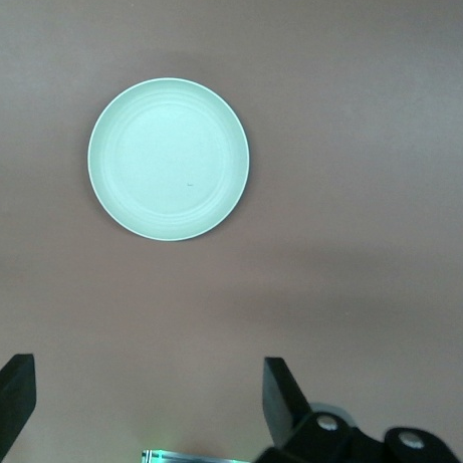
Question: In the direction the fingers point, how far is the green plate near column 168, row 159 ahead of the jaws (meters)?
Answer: Approximately 0.414 m

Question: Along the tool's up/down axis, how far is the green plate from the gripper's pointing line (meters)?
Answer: 0.106 m up

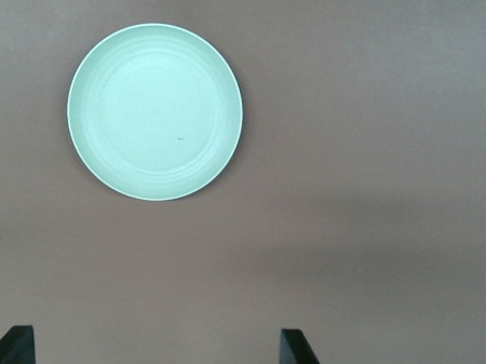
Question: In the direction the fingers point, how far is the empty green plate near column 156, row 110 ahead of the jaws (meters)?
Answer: Approximately 0.408 m

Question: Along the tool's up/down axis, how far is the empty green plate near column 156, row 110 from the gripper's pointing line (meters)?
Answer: 0.112 m up

